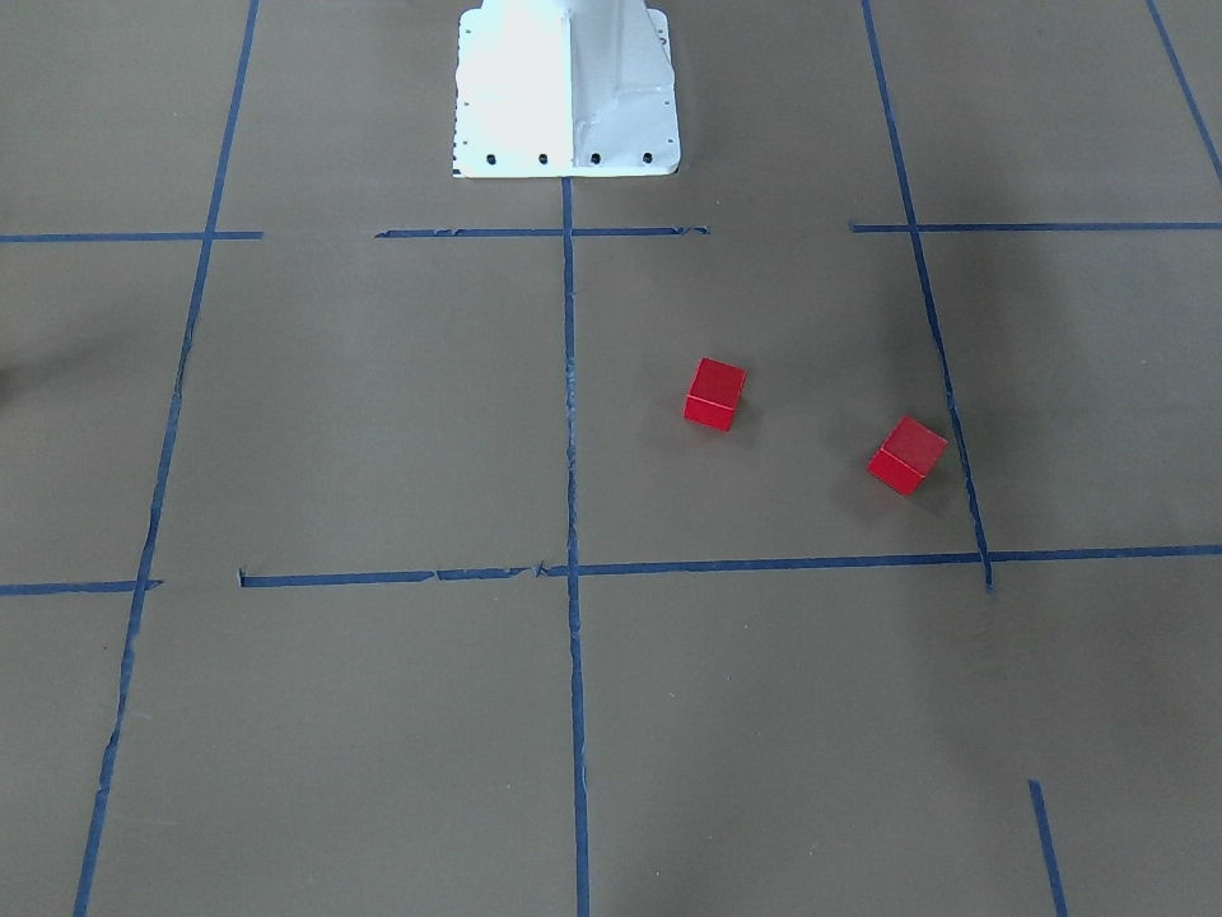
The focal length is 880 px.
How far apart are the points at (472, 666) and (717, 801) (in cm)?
24.6
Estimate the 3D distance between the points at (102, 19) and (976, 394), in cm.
115.0
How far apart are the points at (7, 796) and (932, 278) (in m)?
1.03
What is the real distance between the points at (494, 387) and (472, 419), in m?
0.04
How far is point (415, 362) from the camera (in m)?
0.92
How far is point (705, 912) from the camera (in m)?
0.72
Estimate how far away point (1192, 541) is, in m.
0.88
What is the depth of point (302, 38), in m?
1.10
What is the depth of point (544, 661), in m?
0.80
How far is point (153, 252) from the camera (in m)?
0.96
